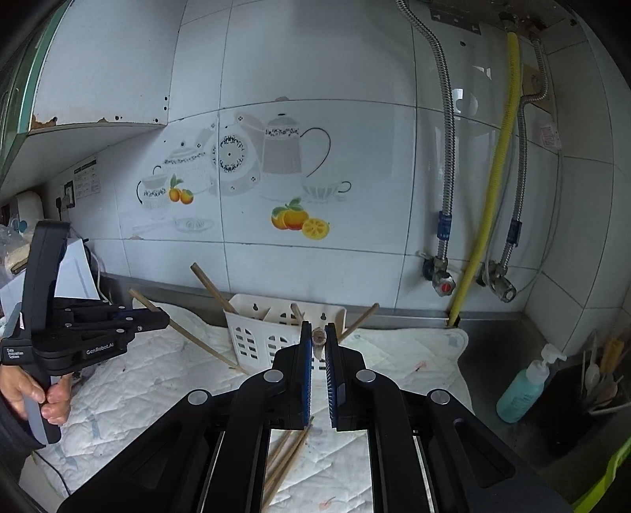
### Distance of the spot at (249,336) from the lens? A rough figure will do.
38 cm

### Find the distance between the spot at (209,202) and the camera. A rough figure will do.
41 cm

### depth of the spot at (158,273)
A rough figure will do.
50 cm

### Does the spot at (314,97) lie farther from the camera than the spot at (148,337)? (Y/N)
N

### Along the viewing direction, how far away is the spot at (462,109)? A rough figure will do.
28 cm

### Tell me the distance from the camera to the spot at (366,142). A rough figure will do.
33 cm

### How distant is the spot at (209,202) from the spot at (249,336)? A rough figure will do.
25 cm

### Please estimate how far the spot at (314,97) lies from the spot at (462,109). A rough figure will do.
25 cm

